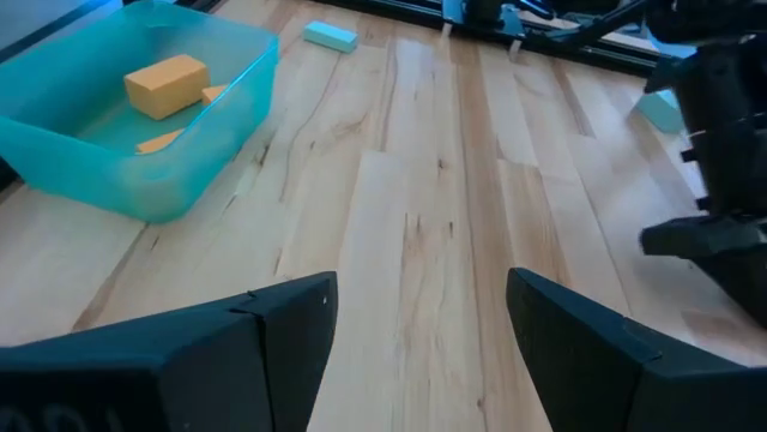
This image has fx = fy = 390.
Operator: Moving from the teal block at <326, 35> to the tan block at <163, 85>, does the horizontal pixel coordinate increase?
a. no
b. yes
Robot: a. no
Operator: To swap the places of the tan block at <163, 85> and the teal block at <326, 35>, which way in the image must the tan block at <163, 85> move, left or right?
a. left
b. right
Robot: b. right
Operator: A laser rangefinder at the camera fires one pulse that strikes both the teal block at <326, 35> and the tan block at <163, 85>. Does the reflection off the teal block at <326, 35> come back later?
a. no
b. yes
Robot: b. yes
